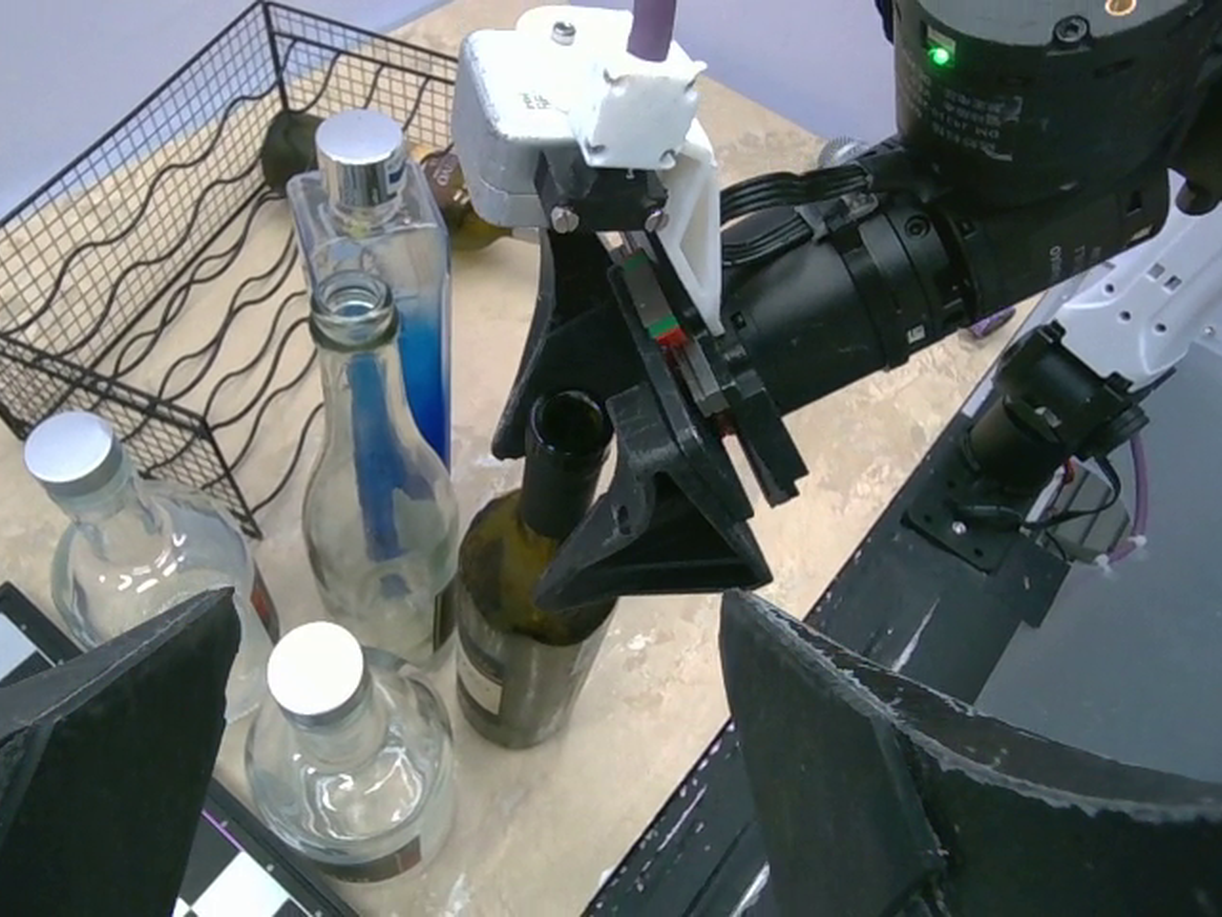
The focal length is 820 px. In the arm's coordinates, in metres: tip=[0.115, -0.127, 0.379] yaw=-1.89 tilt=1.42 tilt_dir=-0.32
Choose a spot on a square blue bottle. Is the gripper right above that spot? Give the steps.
Square blue bottle: at (371, 228)
Where the gripper would land: (465, 873)
Offset right in the picture ≈ -0.047 m
Offset up in the picture ≈ 0.200 m
Picture right, in the arm's axes = (cos(yaw), sin(yaw)) = (cos(-1.89), sin(-1.89)) = (-0.314, -0.949)
Picture up, in the arm's axes = (-sin(yaw), cos(yaw)) = (0.949, -0.314)
Move = offset right · picture right + offset up · picture up = -0.047 · (-0.314, -0.949) + 0.200 · (0.949, -0.314) = (0.205, -0.018) m
New position = tip + move = (0.115, -0.127) + (0.205, -0.018) = (0.320, -0.145) m
Distance to move = √(0.205² + (-0.018)²) = 0.206 m
Lined up (within 0.02 m)? 0.206 ≥ 0.02, so no
